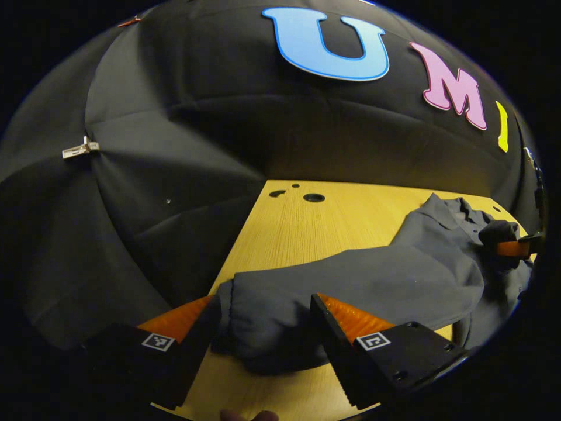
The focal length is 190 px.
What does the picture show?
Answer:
A fisheye view shows grippers with orange tips around a dark grey garment on a light wooden table, with black fabric and colourful letters behind it.
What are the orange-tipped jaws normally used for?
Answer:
They are used for gripping and holding objects.
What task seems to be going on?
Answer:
A dark grey garment seems to be being handled with grippers, perhaps to fold it.
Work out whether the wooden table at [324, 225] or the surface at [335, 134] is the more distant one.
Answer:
the surface at [335, 134]
